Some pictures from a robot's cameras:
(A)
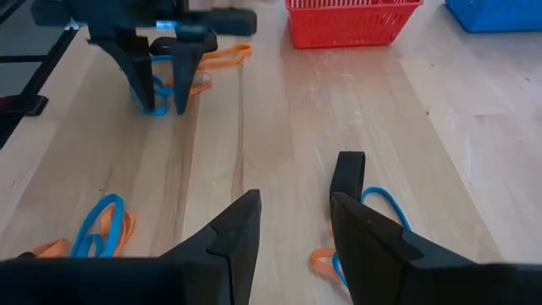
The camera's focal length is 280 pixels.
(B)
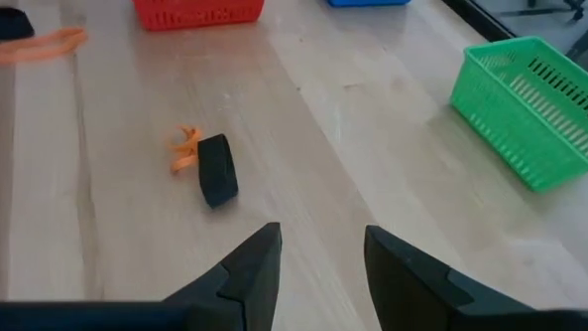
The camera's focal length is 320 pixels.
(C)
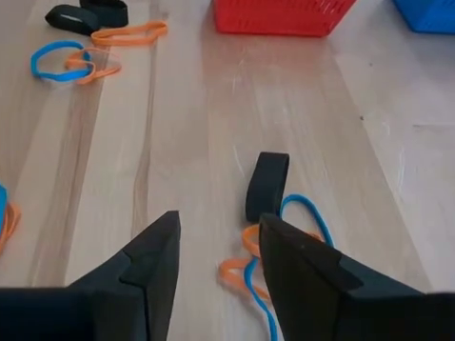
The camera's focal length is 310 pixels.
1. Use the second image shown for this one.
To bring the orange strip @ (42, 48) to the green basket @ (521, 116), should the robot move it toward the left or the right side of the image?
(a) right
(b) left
(a)
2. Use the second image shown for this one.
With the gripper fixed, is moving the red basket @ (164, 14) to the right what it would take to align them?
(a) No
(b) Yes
(b)
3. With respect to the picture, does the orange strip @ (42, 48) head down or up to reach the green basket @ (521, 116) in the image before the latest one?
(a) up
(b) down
(b)
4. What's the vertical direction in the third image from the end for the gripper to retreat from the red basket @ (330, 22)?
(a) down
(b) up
(a)
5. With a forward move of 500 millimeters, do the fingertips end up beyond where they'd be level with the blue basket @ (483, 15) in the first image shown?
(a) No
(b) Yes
(b)
